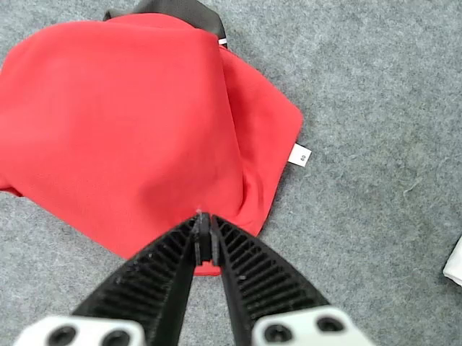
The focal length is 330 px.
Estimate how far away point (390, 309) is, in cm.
28.3
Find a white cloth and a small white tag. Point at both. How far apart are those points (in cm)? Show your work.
White cloth: pixel (452, 268), depth ≈ 27.4 cm
Small white tag: pixel (300, 154), depth ≈ 25.7 cm
Difference in the image plane ≈ 16.2 cm
Depth difference = 27.4 - 25.7 = 1.7 cm
Distance = √(difference in the image plane² + depth difference²) = √(16.2² + 1.7²) = 16.3 cm
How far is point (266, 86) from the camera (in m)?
0.241
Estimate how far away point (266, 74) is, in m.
0.286
